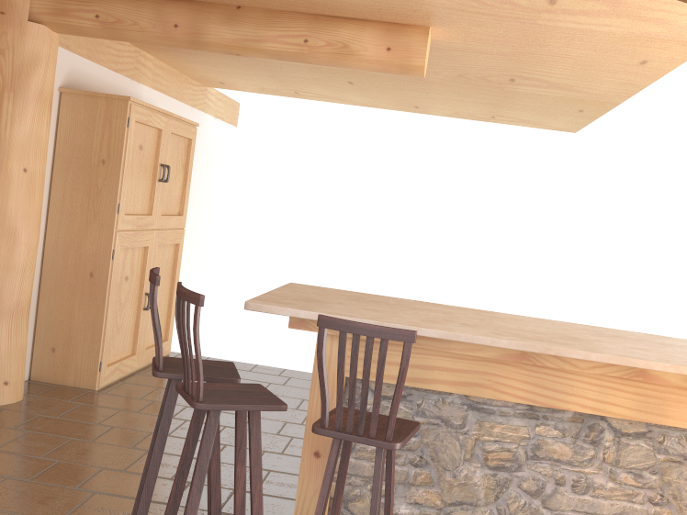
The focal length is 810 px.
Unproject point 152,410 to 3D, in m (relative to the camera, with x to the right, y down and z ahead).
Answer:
(-1.47, 1.19, 6.34)

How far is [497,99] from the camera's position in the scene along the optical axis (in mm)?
8180

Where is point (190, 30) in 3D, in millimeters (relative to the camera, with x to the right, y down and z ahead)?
(-1054, -1565, 5671)

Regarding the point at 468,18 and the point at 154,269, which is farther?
the point at 468,18

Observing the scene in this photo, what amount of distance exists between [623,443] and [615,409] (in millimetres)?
190

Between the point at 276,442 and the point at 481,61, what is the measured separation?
3.32 metres

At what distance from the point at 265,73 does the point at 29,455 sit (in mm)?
4911

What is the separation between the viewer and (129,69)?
7.95 m

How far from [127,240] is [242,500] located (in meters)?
3.52

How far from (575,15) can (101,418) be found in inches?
167

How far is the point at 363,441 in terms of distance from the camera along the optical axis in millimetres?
3261

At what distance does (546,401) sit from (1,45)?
443 centimetres

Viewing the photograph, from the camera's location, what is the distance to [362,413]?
3.26 m

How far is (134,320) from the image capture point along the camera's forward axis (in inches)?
294

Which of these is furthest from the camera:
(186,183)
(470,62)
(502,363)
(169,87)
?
(169,87)

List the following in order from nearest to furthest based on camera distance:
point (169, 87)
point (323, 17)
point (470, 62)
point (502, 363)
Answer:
point (502, 363), point (323, 17), point (470, 62), point (169, 87)

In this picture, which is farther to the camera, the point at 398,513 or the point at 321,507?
the point at 398,513

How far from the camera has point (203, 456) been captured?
356 cm

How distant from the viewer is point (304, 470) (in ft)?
13.1

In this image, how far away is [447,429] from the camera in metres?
3.94

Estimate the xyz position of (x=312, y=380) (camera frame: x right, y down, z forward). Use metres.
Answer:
(-0.15, 0.60, 3.97)

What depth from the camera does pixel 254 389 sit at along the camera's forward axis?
383 centimetres

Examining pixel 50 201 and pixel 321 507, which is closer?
pixel 321 507
